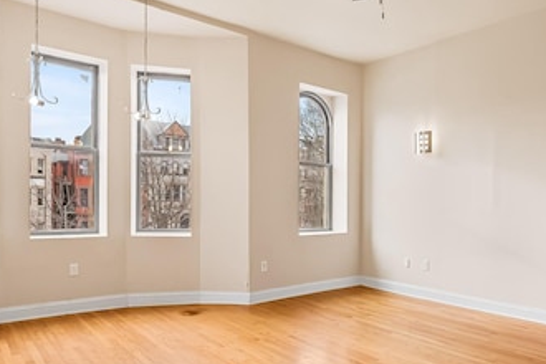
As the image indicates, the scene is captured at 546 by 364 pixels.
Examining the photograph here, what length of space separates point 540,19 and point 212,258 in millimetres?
4354

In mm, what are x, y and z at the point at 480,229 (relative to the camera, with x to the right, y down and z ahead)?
(2375, 543, 4706)

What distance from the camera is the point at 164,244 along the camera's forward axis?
509 cm

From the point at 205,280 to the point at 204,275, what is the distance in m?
0.06

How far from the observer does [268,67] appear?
535cm

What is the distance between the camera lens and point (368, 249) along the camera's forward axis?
19.9 ft

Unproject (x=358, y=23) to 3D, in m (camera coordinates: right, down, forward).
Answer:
(0.96, -1.72, 4.82)

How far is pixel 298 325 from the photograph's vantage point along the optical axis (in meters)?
4.15

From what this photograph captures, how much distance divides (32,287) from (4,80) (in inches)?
79.4

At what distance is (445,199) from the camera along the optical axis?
16.7ft

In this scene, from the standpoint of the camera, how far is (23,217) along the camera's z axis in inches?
178

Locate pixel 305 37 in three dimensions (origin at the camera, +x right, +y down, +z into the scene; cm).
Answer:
(42, -171, 530)

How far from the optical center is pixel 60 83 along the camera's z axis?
5.00m

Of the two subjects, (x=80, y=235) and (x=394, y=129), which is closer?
(x=80, y=235)

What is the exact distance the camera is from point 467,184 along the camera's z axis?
4.87 meters

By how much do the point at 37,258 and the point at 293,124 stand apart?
10.4ft

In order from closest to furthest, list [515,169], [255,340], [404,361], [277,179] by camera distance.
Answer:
[404,361], [255,340], [515,169], [277,179]

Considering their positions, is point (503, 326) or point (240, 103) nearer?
point (503, 326)

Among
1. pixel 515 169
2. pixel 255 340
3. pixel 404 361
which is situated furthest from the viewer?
pixel 515 169

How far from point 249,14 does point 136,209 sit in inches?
98.9

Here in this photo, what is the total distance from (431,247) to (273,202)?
6.65ft

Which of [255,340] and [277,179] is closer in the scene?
[255,340]

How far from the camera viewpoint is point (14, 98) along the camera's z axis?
4.47 meters
